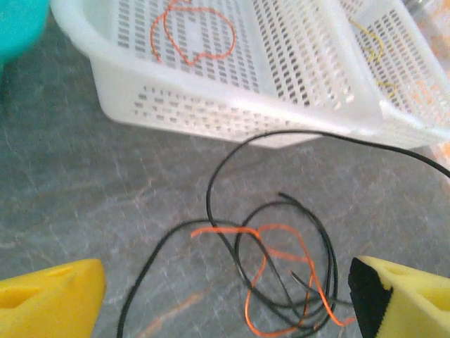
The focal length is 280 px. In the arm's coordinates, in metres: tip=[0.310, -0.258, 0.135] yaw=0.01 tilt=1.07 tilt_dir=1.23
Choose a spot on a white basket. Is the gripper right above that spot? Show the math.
White basket: pixel (296, 72)
Going straight down, the gripper lands at: (129, 299)
Error right in the image ~ 0.138 m
Error up in the image ~ 0.243 m
Image right, in the arm's axes = (cos(yaw), sin(yaw)) = (cos(0.01), sin(0.01)) = (1.000, 0.010)
Image up, in the arm's axes = (-sin(yaw), cos(yaw)) = (-0.010, 1.000)
Move = error right * image right + error up * image up = 0.138 * (1.000, 0.010) + 0.243 * (-0.010, 1.000) = (0.136, 0.244) m
Goal = tip + move = (0.310, -0.258) + (0.136, 0.244) = (0.446, -0.014) m
Distance to move = sqrt(0.136**2 + 0.244**2) = 0.279 m
Lined up (within 0.02 m)? 0.279 >= 0.02, so no
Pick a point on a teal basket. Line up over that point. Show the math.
Teal basket: pixel (22, 17)
Going straight down, the gripper lands at: (129, 299)
Error right in the image ~ -0.085 m
Error up in the image ~ 0.086 m
Image right, in the arm's axes = (cos(yaw), sin(yaw)) = (cos(0.01), sin(0.01)) = (1.000, 0.010)
Image up, in the arm's axes = (-sin(yaw), cos(yaw)) = (-0.010, 1.000)
Move = error right * image right + error up * image up = -0.085 * (1.000, 0.010) + 0.086 * (-0.010, 1.000) = (-0.086, 0.085) m
Goal = tip + move = (0.310, -0.258) + (-0.086, 0.085) = (0.224, -0.173) m
Distance to move = sqrt((-0.086)**2 + 0.085**2) = 0.121 m
Lined up before the move (within 0.02 m)? 0.121 >= 0.02, so no
